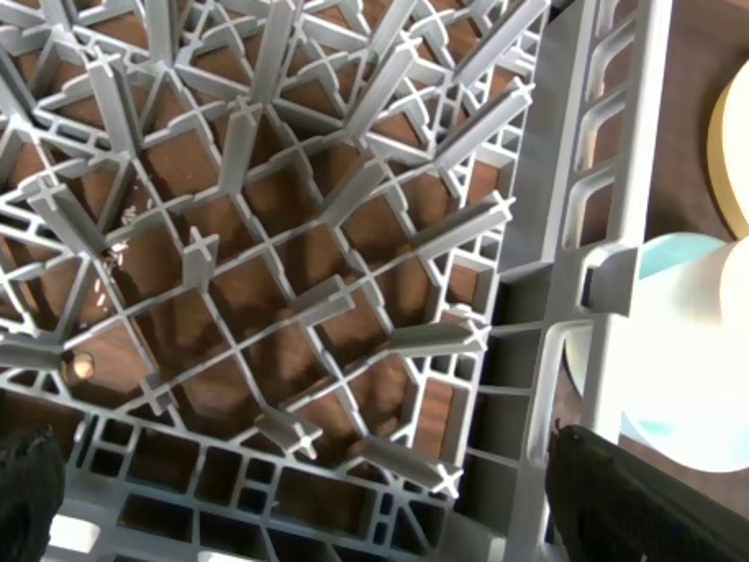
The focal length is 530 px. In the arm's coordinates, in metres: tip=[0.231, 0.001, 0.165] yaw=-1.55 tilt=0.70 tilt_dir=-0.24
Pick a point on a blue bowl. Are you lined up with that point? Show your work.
Blue bowl: at (666, 415)
Spot straight below the gripper: (223, 411)
Offset right in the image ~ 0.231 m
Offset up in the image ~ -0.002 m
Image right, in the arm's axes = (cos(yaw), sin(yaw)) = (cos(-1.55), sin(-1.55)) = (0.021, -1.000)
Image up, in the arm's axes = (-sin(yaw), cos(yaw)) = (1.000, 0.021)
Move = offset right * image right + offset up * image up = 0.231 * (0.021, -1.000) + (-0.002) * (1.000, 0.021) = (0.003, -0.231) m
Goal = tip + move = (0.231, 0.001) + (0.003, -0.231) = (0.234, -0.230) m
Length of the move = sqrt(0.003**2 + (-0.231)**2) = 0.231 m
Lined up (within 0.02 m)? 0.231 >= 0.02, so no
